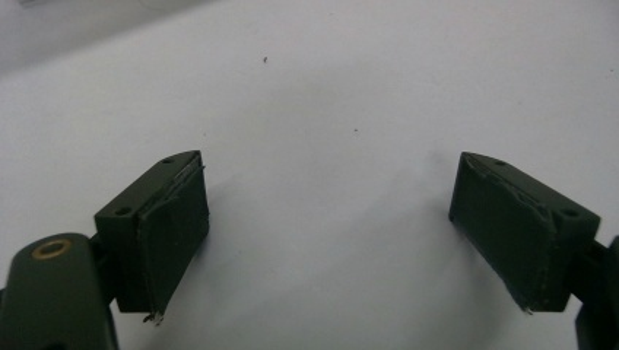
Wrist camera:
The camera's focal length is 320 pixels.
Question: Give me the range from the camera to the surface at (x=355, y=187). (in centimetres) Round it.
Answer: About 11 centimetres from the camera.

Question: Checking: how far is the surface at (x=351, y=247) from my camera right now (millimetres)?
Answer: That's 98 millimetres.

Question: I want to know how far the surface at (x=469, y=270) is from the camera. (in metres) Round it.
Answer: Around 0.10 metres.

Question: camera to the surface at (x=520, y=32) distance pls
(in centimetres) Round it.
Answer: It's about 14 centimetres away.

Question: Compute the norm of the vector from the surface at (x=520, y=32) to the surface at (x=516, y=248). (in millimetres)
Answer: Around 128 millimetres.

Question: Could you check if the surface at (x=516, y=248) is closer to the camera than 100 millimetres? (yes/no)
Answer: Yes.

